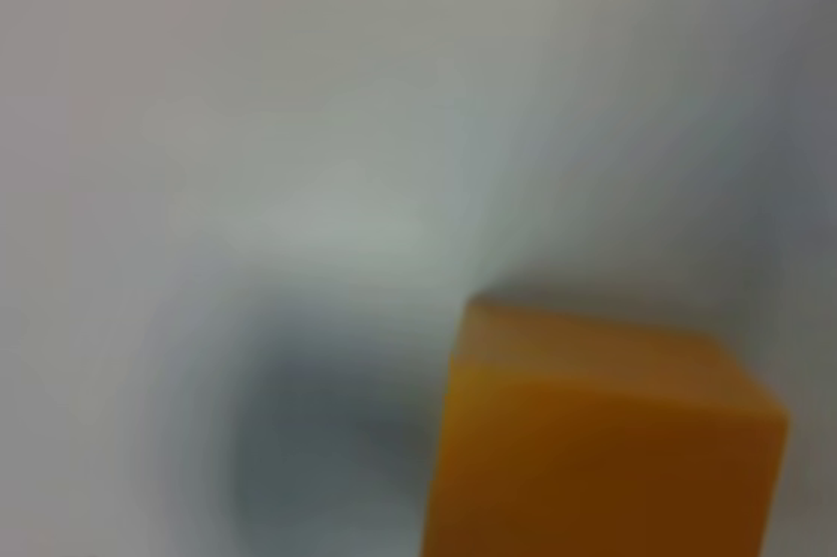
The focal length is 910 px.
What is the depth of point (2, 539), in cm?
12.8
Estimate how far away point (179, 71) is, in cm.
11.4
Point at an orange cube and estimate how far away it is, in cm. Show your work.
Location: (609, 461)
Edge pixels: (433, 485), (762, 536)
Size in the image = √((762 − 433)² + (536 − 485)²) = 333 px
True size ≈ 3.4 cm
Distance = focal length × true size / size in the image = 910 × 3.4 / 333 = 9.3 cm
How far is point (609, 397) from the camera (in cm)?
9.3
